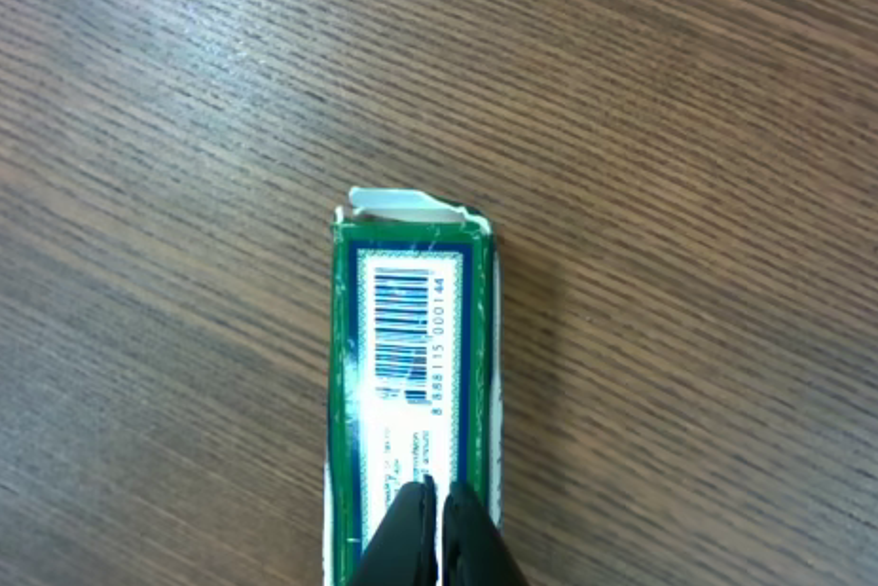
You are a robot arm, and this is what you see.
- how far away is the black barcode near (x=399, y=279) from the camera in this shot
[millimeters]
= 104
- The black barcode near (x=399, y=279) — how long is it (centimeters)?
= 2.3
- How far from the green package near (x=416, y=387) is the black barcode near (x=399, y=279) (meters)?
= 0.019
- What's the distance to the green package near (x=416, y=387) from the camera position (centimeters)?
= 10.6
